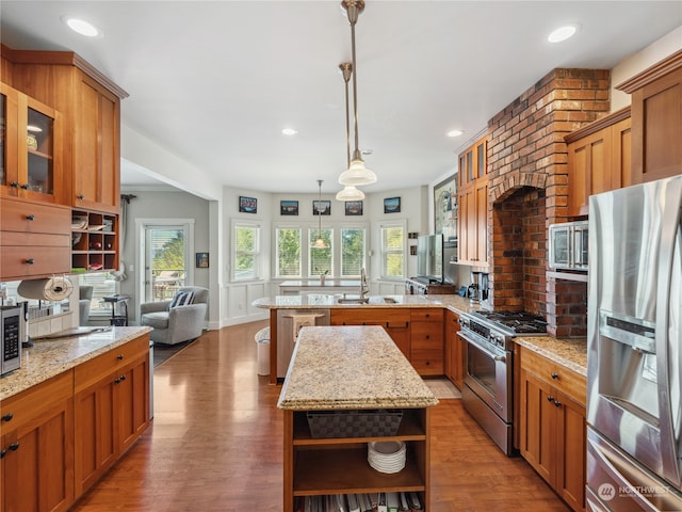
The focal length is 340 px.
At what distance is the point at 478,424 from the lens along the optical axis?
2.88m

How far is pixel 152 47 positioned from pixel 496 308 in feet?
11.1

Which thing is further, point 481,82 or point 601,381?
point 481,82

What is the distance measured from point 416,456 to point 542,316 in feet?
6.47

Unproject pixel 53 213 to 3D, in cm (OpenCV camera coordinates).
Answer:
(-173, -25, 204)

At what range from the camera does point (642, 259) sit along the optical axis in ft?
4.31

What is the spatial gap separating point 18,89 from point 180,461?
8.87ft

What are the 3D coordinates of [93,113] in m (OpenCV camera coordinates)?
(-1.73, -0.99, 2.35)

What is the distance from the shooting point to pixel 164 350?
516 cm

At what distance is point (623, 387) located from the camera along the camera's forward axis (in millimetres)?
1404

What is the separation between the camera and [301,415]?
1.54 m

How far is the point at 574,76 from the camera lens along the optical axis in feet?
7.84

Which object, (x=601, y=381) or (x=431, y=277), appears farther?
(x=431, y=277)

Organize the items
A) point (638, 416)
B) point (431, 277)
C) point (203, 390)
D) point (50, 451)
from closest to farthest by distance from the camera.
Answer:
1. point (638, 416)
2. point (50, 451)
3. point (203, 390)
4. point (431, 277)

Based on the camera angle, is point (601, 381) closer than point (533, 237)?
Yes

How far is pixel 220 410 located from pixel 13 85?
2.90 metres

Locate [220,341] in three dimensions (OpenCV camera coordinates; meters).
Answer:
(-2.00, 1.42, 5.59)

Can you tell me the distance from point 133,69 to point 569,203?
10.5ft

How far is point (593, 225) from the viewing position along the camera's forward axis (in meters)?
1.61

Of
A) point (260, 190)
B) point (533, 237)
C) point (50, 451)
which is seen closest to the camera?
point (50, 451)

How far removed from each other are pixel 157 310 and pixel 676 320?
6.50m

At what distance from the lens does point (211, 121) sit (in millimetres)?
3350

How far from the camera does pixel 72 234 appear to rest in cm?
234
